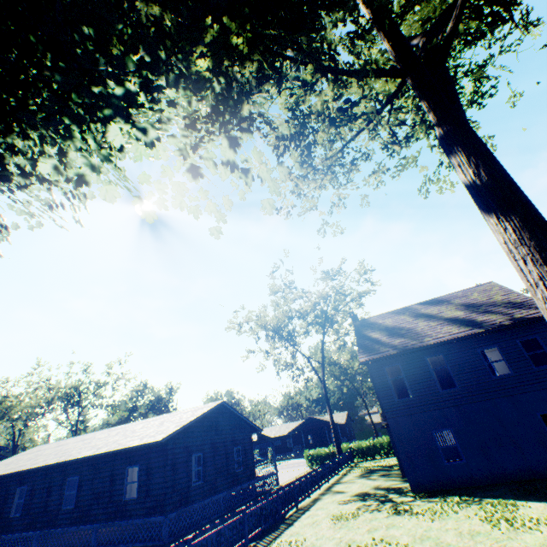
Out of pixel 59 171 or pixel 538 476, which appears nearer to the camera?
pixel 59 171

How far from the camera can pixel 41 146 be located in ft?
32.7

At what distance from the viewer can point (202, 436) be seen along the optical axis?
60.6 feet

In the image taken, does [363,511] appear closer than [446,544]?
No

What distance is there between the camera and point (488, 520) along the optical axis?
30.2 ft

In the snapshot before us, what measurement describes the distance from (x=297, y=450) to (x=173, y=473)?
4869 cm

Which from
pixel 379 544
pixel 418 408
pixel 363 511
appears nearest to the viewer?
pixel 379 544

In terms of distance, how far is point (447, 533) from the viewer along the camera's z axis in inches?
352

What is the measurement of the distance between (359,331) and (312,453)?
21130 mm

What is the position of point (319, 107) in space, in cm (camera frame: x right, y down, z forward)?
(99, -359, 591)

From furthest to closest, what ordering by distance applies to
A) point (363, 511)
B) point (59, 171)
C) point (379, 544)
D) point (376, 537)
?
1. point (363, 511)
2. point (376, 537)
3. point (379, 544)
4. point (59, 171)

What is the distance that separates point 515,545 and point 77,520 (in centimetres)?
2133

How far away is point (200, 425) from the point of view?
18.7 m

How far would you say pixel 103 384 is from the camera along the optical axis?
48.6 meters

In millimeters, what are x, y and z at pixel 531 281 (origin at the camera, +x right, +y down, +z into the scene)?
(2770, 87, 2939)

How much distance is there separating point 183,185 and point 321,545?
44.1ft

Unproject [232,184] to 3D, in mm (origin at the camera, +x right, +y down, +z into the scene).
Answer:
(-1466, -3225, 9875)

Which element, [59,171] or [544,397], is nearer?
[59,171]

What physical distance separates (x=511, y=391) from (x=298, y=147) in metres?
16.7

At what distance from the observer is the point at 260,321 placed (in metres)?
36.2

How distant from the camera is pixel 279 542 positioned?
425 inches

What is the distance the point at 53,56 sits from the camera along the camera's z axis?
930cm

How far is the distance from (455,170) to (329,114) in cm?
285
